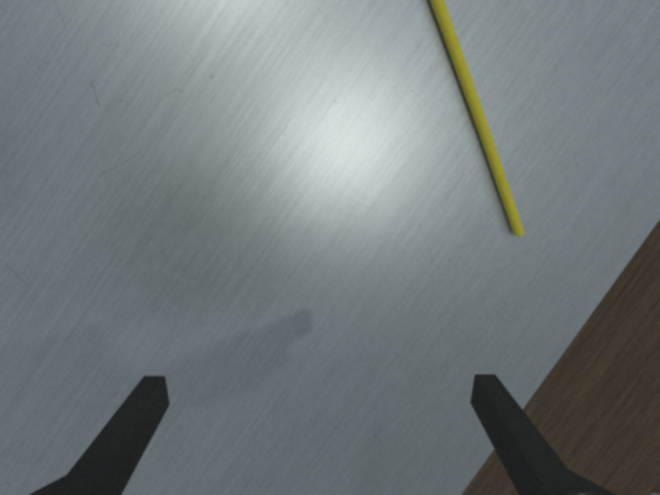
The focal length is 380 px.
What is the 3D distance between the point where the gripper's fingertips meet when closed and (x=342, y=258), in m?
0.094

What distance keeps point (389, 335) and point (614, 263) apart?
174mm

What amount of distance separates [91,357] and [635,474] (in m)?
2.670

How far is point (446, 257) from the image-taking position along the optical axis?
22.2 cm

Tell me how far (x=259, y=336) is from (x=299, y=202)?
0.074m

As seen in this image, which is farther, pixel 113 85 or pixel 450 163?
pixel 450 163

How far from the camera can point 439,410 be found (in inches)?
9.81

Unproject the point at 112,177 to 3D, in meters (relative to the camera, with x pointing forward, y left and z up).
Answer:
(0.163, 0.094, 0.030)

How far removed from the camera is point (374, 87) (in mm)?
187

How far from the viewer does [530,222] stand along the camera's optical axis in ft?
0.768

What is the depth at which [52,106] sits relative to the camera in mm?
151

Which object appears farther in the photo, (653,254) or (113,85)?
(653,254)

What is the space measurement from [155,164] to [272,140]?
0.054 meters

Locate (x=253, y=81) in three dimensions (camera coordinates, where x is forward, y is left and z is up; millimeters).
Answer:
(170, 35, 75)

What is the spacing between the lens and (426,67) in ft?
0.630

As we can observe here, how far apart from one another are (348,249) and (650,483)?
2747mm

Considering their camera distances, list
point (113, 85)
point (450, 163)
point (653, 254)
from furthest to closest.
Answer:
point (653, 254), point (450, 163), point (113, 85)

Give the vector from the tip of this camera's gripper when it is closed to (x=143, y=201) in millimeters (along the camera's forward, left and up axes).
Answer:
(50, 81, 66)

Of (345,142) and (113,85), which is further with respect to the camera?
(345,142)

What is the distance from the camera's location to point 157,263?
177 millimetres

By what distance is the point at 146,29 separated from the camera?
0.154 metres

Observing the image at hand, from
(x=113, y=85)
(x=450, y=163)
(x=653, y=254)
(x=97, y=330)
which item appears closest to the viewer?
(x=113, y=85)

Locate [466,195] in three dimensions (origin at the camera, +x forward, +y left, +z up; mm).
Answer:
(216, -79, 30)

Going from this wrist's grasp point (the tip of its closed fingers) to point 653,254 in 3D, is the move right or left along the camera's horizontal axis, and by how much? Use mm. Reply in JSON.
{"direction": "right", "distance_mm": 1363}

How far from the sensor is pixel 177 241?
0.177 m

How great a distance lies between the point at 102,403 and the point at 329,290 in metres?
0.126
